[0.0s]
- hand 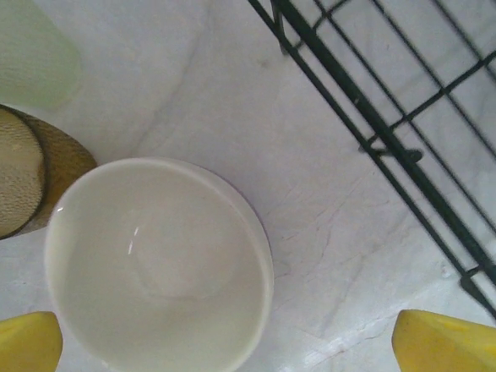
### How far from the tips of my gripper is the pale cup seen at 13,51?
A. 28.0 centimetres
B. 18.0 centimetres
B.

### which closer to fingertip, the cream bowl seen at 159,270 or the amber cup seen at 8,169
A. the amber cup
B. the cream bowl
B.

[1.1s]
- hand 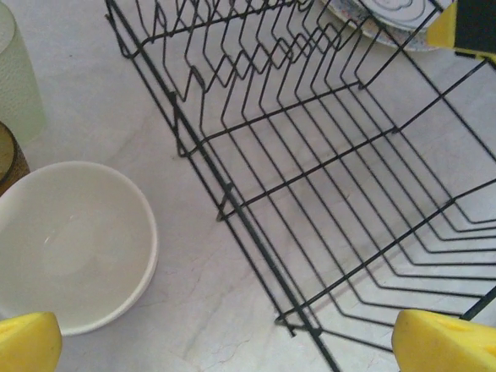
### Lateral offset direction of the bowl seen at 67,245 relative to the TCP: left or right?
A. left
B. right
A.

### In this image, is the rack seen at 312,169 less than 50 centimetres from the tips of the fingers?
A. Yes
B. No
A.

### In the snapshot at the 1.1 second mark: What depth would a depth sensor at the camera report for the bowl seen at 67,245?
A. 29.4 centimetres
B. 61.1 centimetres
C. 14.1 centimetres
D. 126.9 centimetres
A.

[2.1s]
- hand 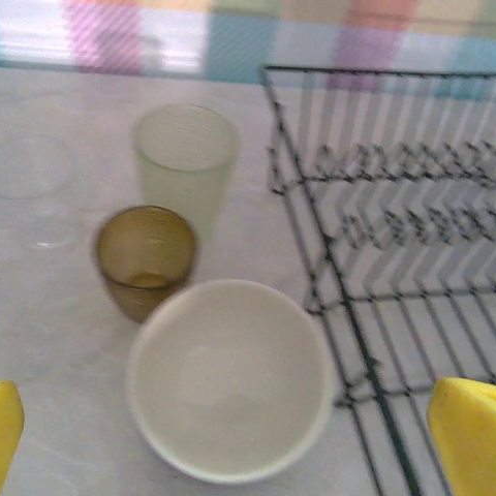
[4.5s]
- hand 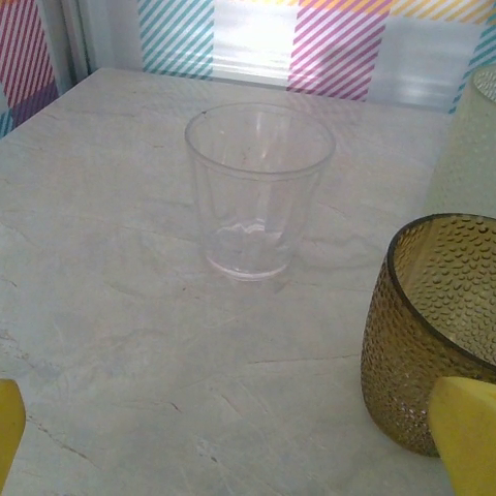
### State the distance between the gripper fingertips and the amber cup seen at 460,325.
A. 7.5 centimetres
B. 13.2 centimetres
B.

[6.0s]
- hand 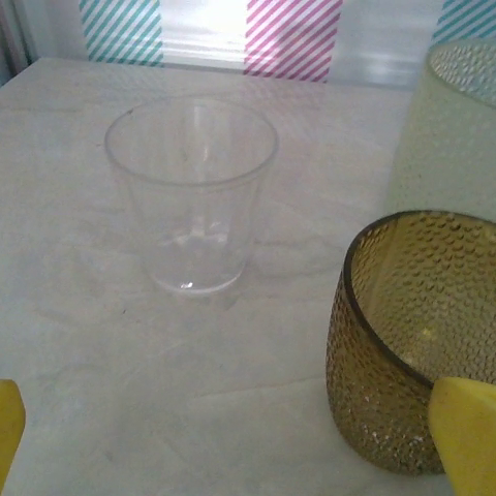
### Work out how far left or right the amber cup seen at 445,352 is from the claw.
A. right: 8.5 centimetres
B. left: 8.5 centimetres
A.

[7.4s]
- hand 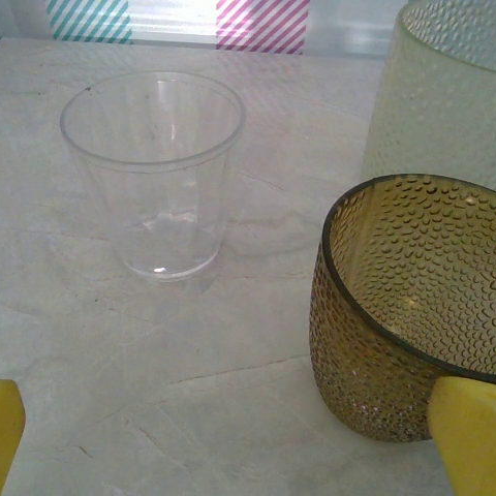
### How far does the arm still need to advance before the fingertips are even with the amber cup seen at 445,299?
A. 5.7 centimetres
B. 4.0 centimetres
A.

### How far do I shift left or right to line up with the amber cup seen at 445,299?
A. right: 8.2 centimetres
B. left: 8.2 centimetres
A.

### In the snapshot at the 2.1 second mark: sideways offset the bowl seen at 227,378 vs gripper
right: 0.4 centimetres

